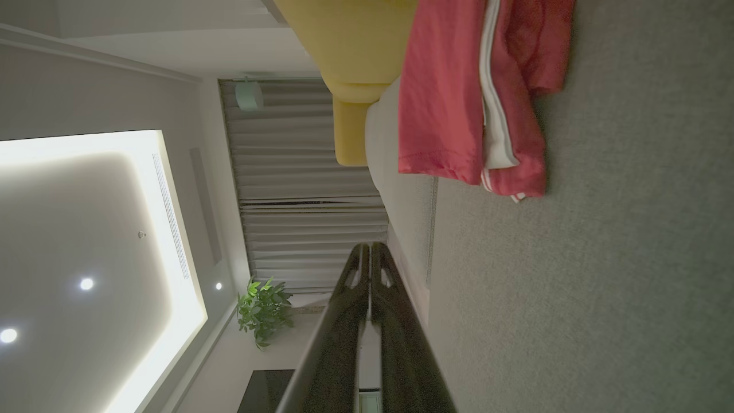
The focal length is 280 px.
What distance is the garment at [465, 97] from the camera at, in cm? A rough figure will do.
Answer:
18 cm
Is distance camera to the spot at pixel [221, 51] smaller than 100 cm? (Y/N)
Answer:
N
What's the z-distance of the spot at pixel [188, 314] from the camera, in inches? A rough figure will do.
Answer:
130 in
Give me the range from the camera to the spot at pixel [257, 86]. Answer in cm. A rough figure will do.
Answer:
290 cm
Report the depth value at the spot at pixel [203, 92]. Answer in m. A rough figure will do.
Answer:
3.25 m
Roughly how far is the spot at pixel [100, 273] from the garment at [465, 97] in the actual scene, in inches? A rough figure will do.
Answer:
119 in
